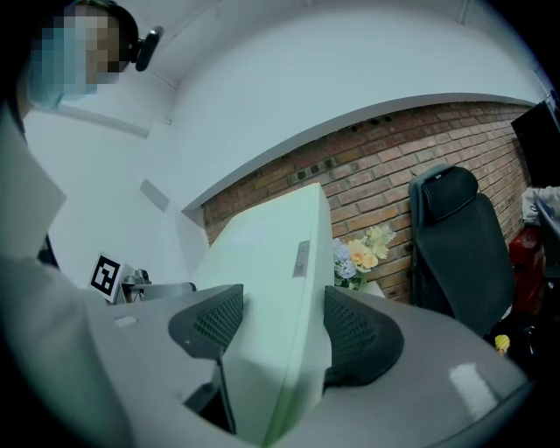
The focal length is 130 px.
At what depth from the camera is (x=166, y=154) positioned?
792 mm

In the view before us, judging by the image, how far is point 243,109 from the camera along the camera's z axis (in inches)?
20.80

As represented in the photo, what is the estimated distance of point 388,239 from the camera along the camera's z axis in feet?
1.03

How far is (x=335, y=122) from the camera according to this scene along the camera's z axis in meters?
0.42

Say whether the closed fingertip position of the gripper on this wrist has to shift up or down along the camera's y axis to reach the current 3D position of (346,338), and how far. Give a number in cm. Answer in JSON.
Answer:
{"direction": "down", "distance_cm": 1.8}

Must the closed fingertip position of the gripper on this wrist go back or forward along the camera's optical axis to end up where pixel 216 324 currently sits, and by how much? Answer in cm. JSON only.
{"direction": "back", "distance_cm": 4.7}

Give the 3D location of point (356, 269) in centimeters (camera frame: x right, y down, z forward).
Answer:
(17.7, 11.5, 28.3)

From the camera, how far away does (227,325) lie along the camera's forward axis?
69mm

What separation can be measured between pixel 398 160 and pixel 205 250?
3.820 ft

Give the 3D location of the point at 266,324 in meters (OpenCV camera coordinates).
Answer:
(-0.011, 0.070, 0.076)

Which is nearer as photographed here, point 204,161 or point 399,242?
point 399,242

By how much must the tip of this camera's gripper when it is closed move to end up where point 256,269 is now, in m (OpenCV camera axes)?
(-0.018, -0.008, 0.014)

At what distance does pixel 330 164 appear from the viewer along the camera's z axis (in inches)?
21.32

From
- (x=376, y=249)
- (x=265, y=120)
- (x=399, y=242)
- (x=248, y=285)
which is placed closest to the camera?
(x=248, y=285)

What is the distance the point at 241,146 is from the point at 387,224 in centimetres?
70.8

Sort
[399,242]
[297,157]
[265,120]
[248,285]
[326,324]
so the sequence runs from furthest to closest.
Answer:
[297,157]
[265,120]
[399,242]
[248,285]
[326,324]

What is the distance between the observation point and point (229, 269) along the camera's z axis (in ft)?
0.45

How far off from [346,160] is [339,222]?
0.28 meters

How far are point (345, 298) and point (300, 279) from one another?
36 millimetres

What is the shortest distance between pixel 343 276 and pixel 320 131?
1.715 ft

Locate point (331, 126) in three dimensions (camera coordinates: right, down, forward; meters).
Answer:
(0.192, -0.376, 0.441)

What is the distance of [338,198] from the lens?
536 mm

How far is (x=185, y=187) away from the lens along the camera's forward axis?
69.3cm

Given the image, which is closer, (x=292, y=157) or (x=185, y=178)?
(x=292, y=157)

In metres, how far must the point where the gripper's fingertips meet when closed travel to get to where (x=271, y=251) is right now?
0.03

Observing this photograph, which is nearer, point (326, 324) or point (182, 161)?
point (326, 324)

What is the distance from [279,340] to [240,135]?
69.7 centimetres
